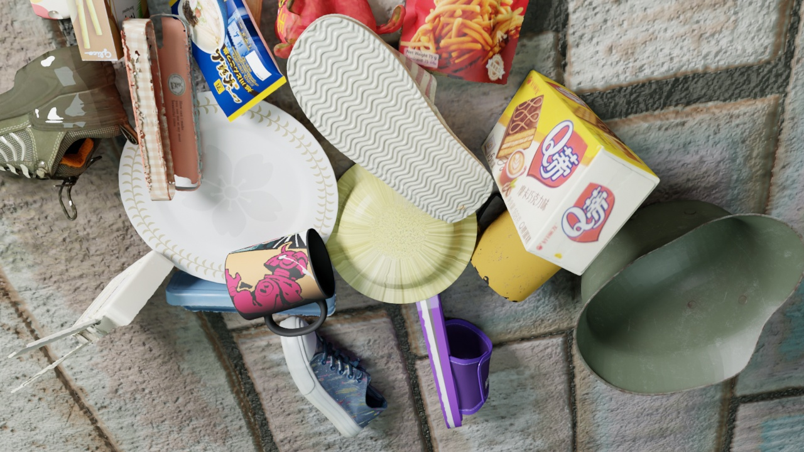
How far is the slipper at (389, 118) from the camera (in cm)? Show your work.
Edges: (294, 46), (491, 191)
True size across the view ≈ 25.0 cm
Size in pixels = √((491 - 294)² + (191 - 46)²) = 245 px
Focal length ≈ 580 px
Depth = focal length · true size / size in pixels = 580 · 25.0 / 245 = 59.2 cm
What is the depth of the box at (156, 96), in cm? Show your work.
Edges: (146, 18), (172, 199)
True size across the view ≈ 18.1 cm
Size in pixels = √((172 - 146)² + (199 - 18)²) = 183 px
Depth = focal length · true size / size in pixels = 580 · 18.1 / 183 = 57.4 cm
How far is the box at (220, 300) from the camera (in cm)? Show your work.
Edges: (166, 287), (332, 314)
True size across the view ≈ 21.7 cm
Size in pixels = √((332 - 166)² + (314 - 287)²) = 168 px
Depth = focal length · true size / size in pixels = 580 · 21.7 / 168 = 74.9 cm
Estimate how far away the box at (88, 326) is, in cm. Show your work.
Edges: (13, 388), (169, 272)
True size across the view ≈ 22.2 cm
Size in pixels = √((169 - 13)² + (388 - 272)²) = 194 px
Depth = focal length · true size / size in pixels = 580 · 22.2 / 194 = 66.4 cm
